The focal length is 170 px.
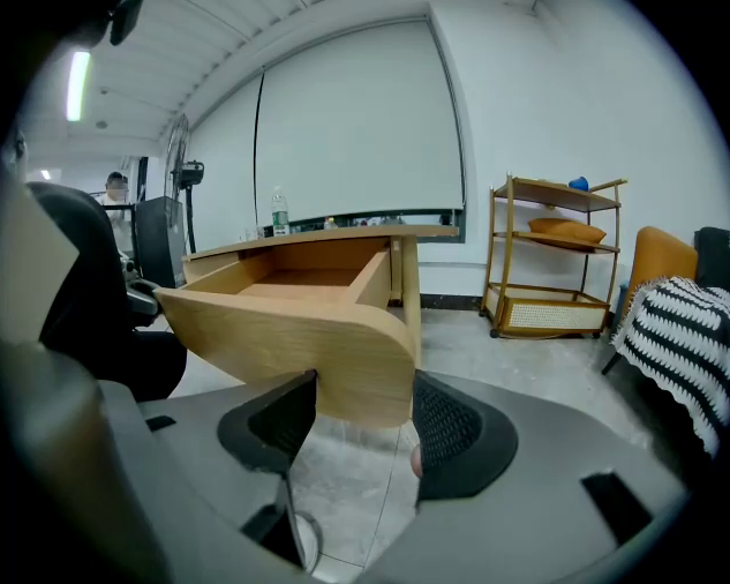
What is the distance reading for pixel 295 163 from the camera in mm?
1206

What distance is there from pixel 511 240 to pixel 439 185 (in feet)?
2.137

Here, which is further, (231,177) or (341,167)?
(231,177)

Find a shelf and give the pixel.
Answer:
[555,256]

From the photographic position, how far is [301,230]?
1440 mm

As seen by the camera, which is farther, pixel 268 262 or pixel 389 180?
pixel 389 180

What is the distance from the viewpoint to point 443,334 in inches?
30.75

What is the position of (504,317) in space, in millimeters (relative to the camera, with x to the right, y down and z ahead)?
(621, 117, 654)

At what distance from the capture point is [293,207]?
1.329 meters

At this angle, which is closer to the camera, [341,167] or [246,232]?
[246,232]

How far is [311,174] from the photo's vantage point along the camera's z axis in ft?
3.946

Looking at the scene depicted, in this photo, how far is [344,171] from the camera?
1.131 meters

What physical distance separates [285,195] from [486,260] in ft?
5.179

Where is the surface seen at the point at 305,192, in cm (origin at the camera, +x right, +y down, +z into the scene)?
(-48.6, -80.4, 126.2)

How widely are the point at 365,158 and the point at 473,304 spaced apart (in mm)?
1219

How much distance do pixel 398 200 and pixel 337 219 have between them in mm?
487

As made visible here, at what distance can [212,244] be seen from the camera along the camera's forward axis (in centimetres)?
179.1

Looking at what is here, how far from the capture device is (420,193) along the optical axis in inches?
41.06
